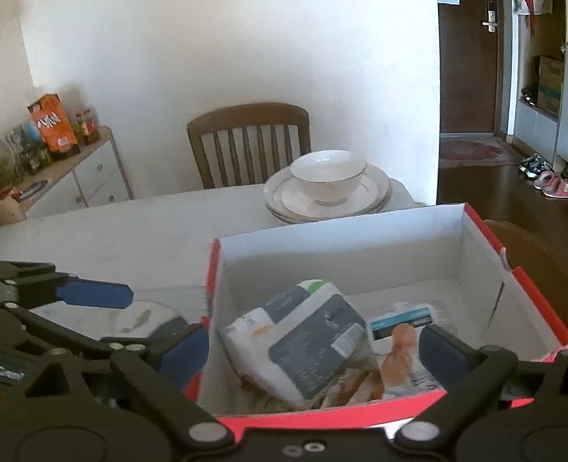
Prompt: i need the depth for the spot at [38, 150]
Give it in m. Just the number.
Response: 1.149

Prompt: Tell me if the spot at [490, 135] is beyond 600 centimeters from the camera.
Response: no

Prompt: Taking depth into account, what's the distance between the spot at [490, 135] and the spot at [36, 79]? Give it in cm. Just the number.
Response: 329.6

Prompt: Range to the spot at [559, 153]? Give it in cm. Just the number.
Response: 192.0

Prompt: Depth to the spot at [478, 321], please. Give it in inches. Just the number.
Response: 13.8

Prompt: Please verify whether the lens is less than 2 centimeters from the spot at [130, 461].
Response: no

